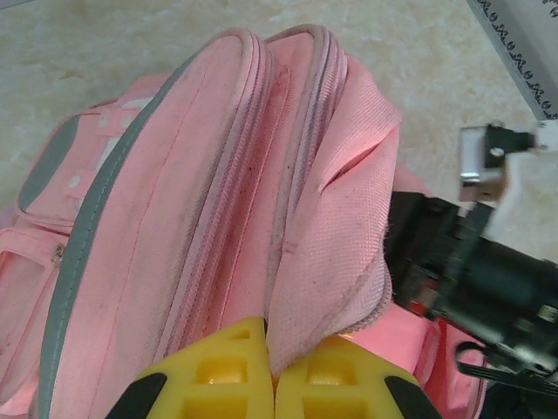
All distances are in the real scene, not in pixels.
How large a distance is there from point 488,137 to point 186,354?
212 millimetres

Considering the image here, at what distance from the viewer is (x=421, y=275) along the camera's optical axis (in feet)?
0.586

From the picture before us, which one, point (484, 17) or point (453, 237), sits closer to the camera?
point (453, 237)

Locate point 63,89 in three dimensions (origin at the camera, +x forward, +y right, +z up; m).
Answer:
(0.422, -0.261, 0.153)

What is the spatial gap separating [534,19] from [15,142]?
2.521ft

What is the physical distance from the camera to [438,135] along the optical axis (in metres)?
0.497

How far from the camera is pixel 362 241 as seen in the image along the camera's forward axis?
0.079 m

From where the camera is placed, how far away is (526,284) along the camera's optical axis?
0.556ft

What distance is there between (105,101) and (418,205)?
39.3cm

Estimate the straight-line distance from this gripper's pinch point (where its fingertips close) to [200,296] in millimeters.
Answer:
33

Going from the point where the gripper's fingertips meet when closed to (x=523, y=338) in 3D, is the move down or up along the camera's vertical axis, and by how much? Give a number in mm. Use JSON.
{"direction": "down", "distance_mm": 27}

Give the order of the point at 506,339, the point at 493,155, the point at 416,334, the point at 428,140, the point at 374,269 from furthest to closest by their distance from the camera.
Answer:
the point at 428,140 → the point at 416,334 → the point at 493,155 → the point at 506,339 → the point at 374,269

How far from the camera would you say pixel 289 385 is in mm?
61

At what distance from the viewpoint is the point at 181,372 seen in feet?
0.213

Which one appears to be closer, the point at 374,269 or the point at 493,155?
the point at 374,269

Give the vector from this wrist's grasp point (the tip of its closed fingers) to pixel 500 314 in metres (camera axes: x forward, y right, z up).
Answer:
(0.077, 0.113, -0.017)

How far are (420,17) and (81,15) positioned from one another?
19.26 inches

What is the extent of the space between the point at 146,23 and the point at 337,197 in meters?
0.482

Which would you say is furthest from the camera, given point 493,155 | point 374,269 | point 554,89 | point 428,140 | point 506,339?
point 554,89

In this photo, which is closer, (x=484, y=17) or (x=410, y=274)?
(x=410, y=274)

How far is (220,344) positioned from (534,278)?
17.2 centimetres

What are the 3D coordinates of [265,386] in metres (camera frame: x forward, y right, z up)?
(0.061, -0.001, -0.031)

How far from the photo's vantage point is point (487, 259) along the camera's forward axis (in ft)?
0.590

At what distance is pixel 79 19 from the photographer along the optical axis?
441 mm

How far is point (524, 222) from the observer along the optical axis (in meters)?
0.495

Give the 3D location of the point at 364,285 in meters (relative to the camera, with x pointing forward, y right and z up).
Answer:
(0.076, 0.020, -0.016)

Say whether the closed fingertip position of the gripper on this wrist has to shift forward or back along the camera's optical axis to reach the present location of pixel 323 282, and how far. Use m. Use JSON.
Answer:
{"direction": "back", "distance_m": 0.018}
